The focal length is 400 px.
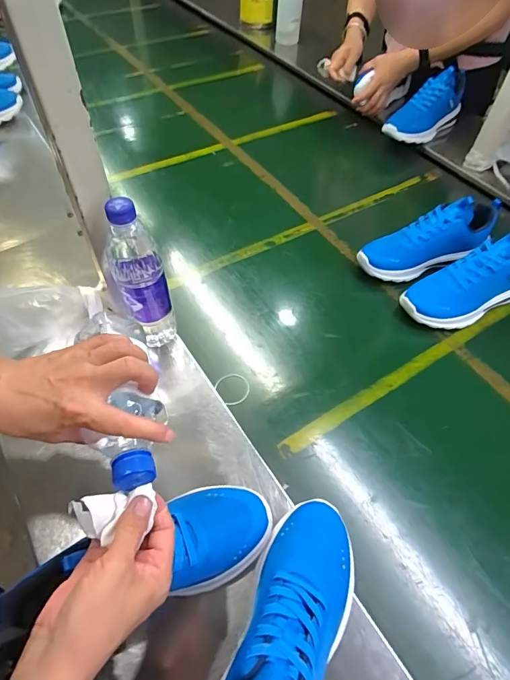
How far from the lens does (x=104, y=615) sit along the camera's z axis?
0.25m

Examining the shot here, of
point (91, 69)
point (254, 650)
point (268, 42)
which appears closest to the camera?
point (254, 650)

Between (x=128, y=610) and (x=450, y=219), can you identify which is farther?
(x=450, y=219)

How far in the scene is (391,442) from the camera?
1.830 ft

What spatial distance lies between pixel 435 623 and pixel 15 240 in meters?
0.85

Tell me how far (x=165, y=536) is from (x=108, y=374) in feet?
0.44

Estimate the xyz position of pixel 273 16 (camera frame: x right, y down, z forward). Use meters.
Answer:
(0.060, -1.056, 1.319)

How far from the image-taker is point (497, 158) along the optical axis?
0.93 meters

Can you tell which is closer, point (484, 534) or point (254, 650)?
point (254, 650)

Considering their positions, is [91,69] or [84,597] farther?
[91,69]

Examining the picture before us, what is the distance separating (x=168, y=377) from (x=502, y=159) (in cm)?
90.6

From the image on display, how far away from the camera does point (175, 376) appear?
0.57 meters

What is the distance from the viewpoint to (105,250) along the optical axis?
0.50 metres

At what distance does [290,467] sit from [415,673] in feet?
0.79

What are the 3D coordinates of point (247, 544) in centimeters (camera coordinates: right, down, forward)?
(-0.8, 20.7, 41.0)

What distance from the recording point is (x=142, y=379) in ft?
1.05

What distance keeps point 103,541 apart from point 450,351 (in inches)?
22.32

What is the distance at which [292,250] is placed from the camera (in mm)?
782

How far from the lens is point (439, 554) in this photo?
18.84 inches

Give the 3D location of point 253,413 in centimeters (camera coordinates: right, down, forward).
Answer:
(-0.1, 10.5, 57.8)

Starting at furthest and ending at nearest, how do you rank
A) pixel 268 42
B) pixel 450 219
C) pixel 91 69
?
1. pixel 268 42
2. pixel 91 69
3. pixel 450 219

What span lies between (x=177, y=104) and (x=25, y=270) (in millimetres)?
658

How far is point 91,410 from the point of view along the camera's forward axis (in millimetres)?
299
